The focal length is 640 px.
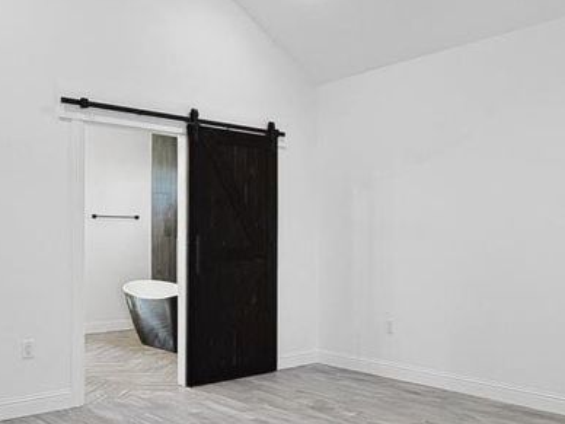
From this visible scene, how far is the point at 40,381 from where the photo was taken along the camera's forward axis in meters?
4.47

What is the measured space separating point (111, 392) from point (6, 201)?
1669mm

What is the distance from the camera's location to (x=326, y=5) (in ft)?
17.4

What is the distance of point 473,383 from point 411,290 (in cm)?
95

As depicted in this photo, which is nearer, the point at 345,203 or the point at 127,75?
the point at 127,75

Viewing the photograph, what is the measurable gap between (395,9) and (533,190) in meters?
1.76

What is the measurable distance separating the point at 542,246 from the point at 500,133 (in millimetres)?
920

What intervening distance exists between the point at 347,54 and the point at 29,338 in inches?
137

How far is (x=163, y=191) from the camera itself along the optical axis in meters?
8.83

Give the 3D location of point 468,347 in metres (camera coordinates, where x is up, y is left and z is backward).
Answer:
(-1.05, -1.45, -4.84)

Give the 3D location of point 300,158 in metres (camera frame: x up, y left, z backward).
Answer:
(0.50, -0.19, -6.16)

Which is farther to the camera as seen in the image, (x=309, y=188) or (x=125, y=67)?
(x=309, y=188)

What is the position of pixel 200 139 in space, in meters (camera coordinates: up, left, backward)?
(0.59, 0.66, -5.42)

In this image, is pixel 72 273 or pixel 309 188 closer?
pixel 72 273

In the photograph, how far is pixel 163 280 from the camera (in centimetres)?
871

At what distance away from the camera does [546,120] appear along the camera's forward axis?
442cm

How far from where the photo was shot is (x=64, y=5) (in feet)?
15.7

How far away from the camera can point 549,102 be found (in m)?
4.42

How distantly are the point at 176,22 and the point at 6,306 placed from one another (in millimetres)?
2577

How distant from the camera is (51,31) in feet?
15.5

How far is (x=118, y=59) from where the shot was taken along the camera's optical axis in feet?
16.5
